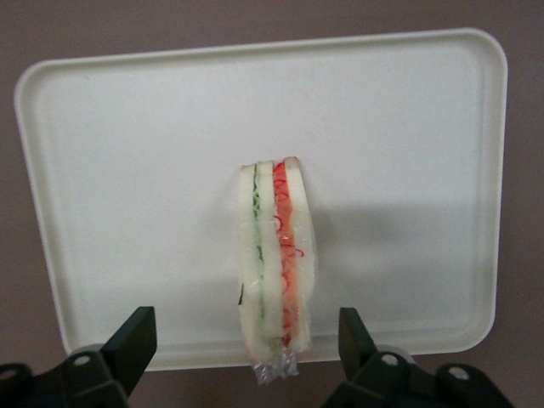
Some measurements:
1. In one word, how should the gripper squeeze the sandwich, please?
Gently
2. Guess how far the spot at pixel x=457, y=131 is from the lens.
26.5 cm.
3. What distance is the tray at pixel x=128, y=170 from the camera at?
27.2 cm.
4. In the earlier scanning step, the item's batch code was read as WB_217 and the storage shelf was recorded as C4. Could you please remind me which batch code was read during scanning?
WB_217
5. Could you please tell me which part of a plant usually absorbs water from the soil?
The roots
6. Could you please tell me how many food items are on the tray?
There is one food item on the tray.
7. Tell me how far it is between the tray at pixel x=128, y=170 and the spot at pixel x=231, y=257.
11.2 cm.
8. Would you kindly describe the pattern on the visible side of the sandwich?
It has lengthwise bands of white, green and red.
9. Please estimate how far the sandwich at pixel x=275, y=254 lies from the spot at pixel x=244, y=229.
2.6 cm.
